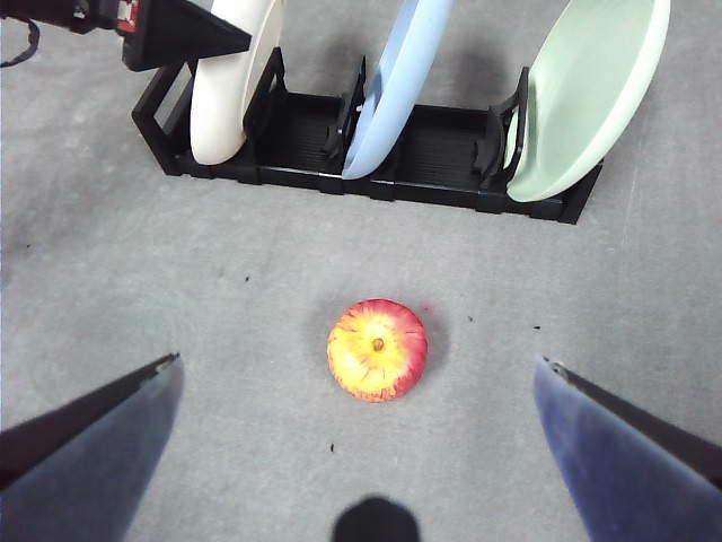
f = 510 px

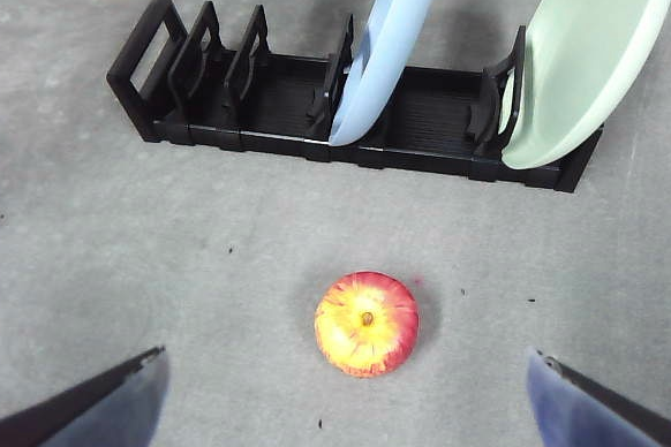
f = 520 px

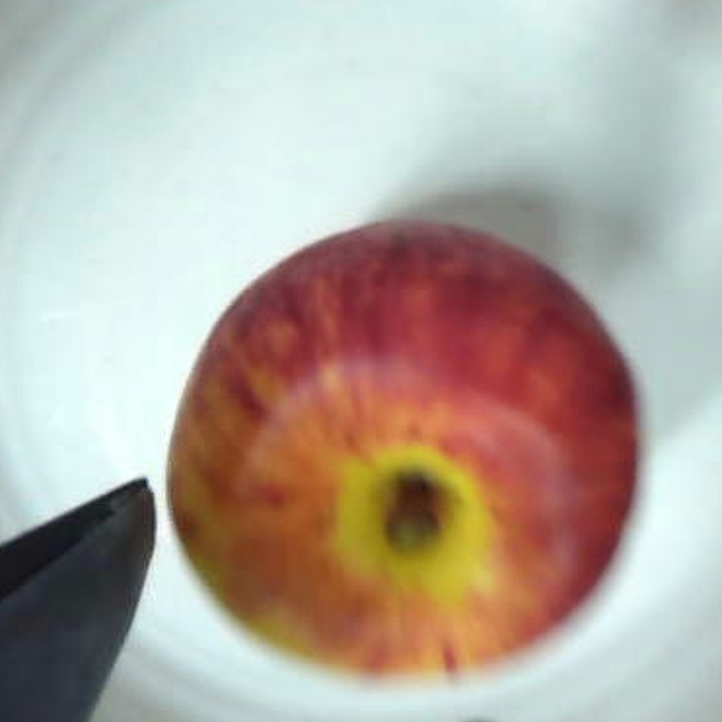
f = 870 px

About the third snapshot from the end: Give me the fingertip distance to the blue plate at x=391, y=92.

256 millimetres

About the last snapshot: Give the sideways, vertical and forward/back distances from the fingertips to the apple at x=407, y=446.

left 8 millimetres, up 17 millimetres and back 14 millimetres

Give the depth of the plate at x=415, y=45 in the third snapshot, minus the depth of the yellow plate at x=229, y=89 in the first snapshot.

-215 millimetres

